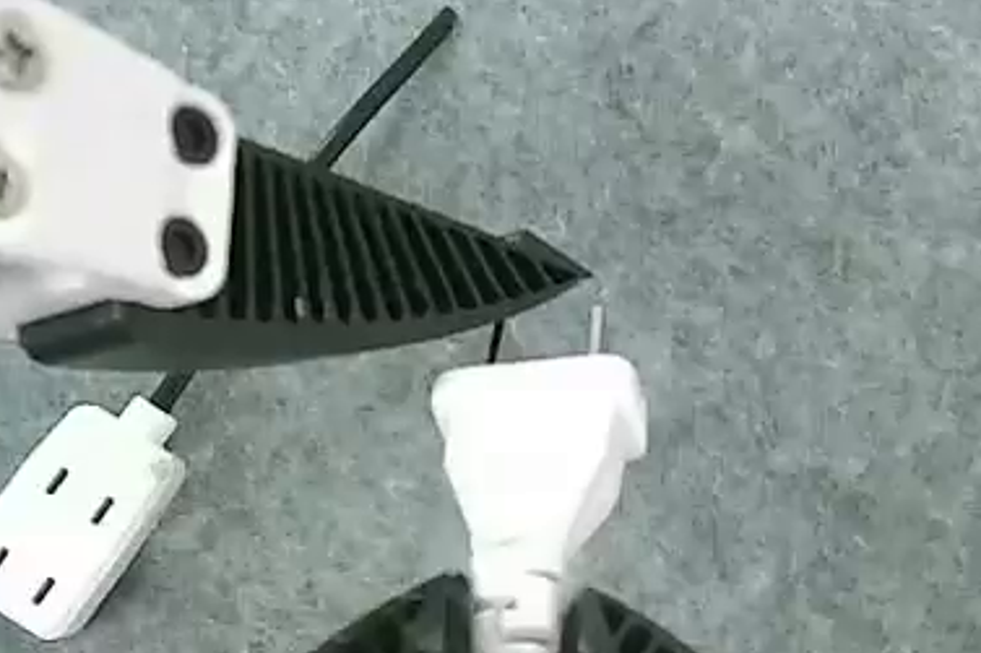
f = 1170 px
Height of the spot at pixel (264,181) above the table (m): 0.191
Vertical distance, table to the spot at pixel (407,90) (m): 0.000
